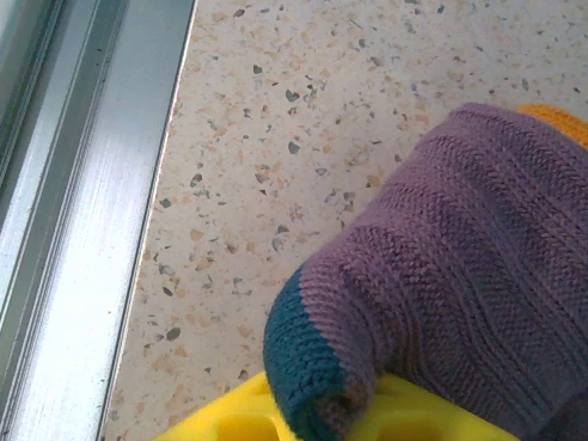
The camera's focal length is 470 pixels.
- distance from camera to the point at (465, 354): 0.078 m
- the point at (252, 342) rearward offset from the point at (390, 253): 0.039 m
- lens-to-point at (432, 390) distance: 0.080 m
- Distance (the point at (275, 175), the point at (341, 397)): 0.076 m
- range to the point at (17, 341): 0.124 m
- depth at the point at (275, 175): 0.129 m
- the point at (341, 397) distance from viewpoint: 0.063 m
